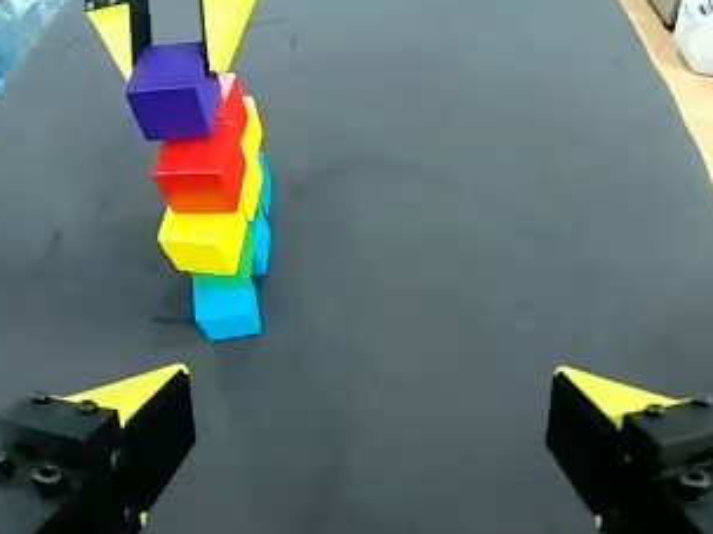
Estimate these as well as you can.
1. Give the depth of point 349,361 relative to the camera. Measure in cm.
approx. 27.1 centimetres
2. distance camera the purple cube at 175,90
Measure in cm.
approx. 16.9 centimetres
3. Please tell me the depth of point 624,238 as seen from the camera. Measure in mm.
approx. 294 millimetres
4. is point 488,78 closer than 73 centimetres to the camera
yep
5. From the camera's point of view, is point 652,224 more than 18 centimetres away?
yep
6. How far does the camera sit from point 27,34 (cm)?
approx. 141.3 centimetres
